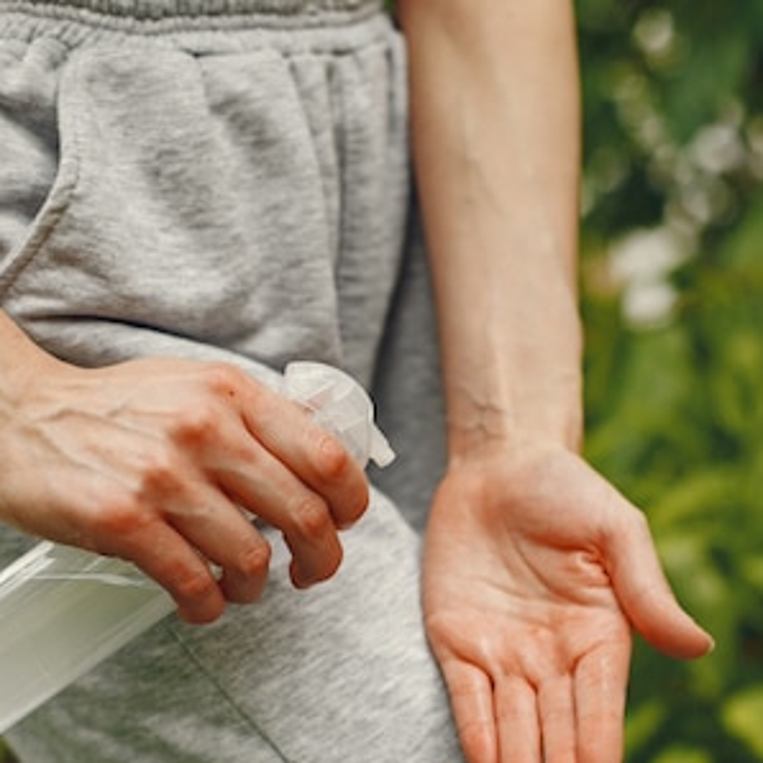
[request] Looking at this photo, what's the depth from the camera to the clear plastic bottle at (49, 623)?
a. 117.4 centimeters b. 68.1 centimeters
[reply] b. 68.1 centimeters
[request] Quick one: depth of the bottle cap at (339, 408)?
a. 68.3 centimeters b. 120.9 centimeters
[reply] a. 68.3 centimeters
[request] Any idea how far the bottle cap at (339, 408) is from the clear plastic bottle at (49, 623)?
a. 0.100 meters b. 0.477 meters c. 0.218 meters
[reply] a. 0.100 meters
